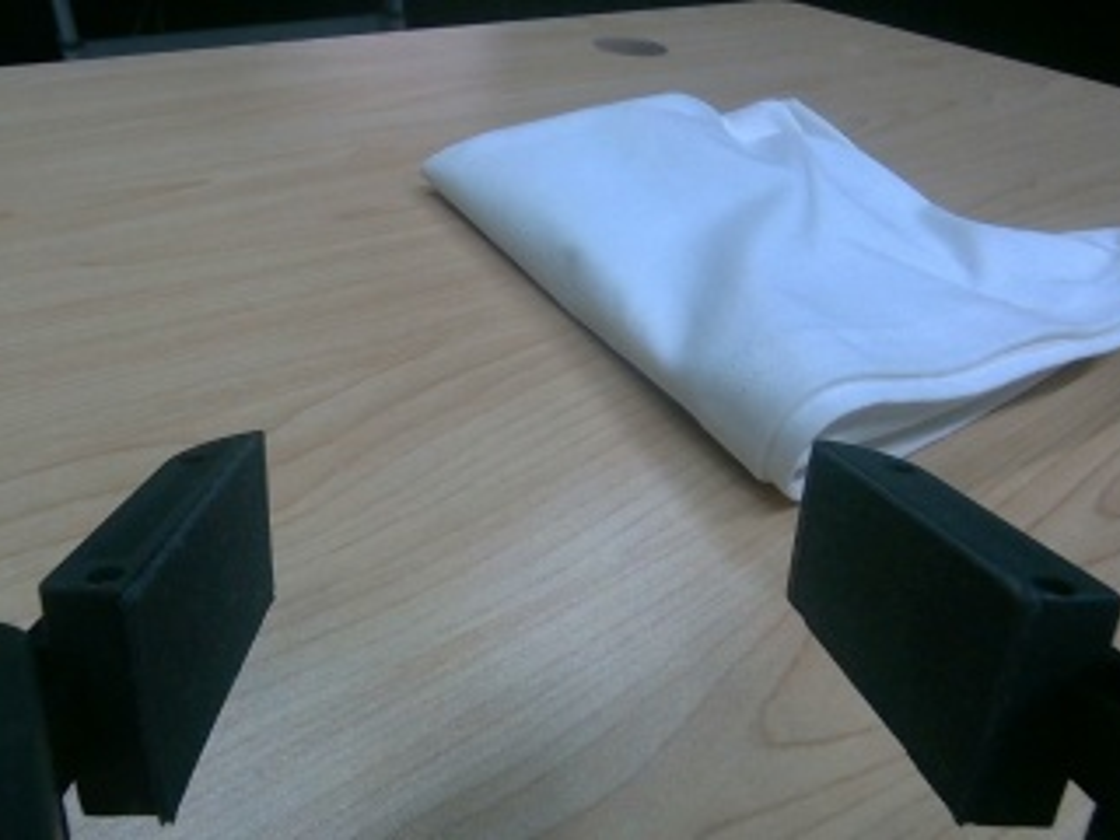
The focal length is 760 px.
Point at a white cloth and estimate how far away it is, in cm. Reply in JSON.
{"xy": [838, 313], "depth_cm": 18.9}
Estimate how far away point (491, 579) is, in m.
0.16
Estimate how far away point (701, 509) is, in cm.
17.6
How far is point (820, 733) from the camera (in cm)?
13.4
